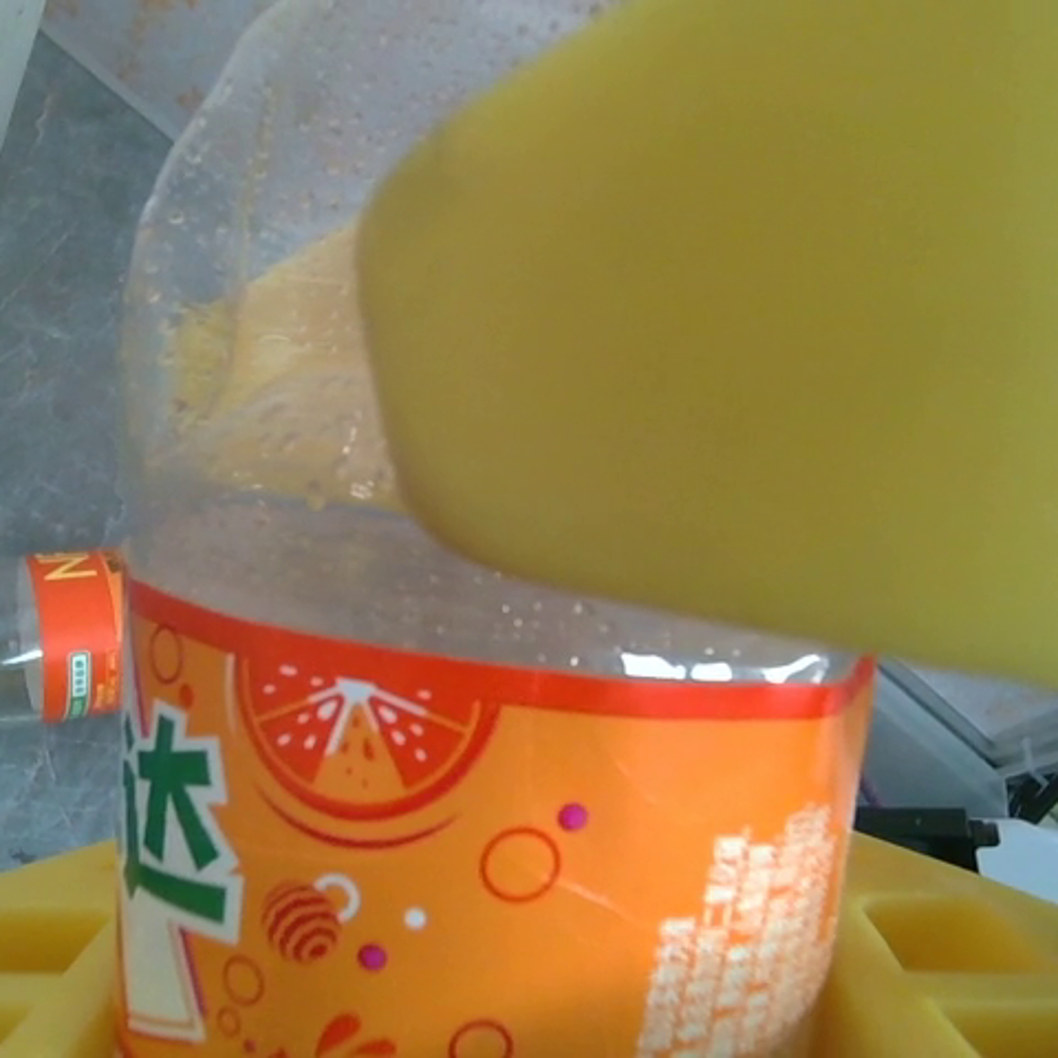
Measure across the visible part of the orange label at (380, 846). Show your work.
Real span ≈ 4.8 cm
Edge pixels: (123, 819), (835, 896)
Apparent span = √((835 - 123)² + (896 - 819)²) = 716 px
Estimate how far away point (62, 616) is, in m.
0.28
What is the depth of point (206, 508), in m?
0.06
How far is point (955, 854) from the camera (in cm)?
32.0
